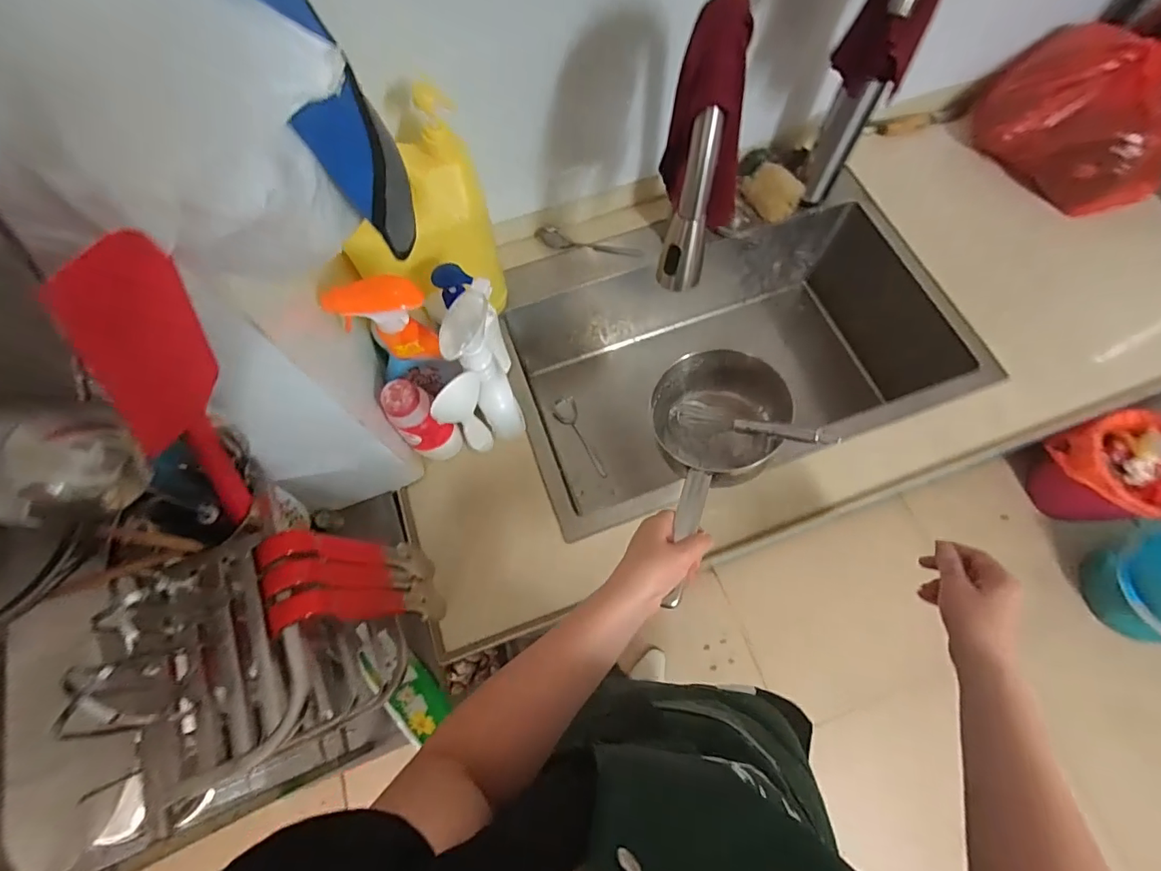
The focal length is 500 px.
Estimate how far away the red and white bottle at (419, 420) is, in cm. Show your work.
Edges: (386, 383), (451, 457)
Actual size ≈ 12.5 cm
Size in pixels = sqrt((451 - 386)^2 + (457 - 383)^2) = 98 px
Depth = focal length * actual size / size in pixels = 500 * 12.5 / 98 = 63.8 cm
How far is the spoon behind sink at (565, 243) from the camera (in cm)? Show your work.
Edges: (537, 229), (640, 257)
Actual size ≈ 18.1 cm
Size in pixels = sqrt((640 - 537)^2 + (257 - 229)^2) = 107 px
Depth = focal length * actual size / size in pixels = 500 * 18.1 / 107 = 84.6 cm
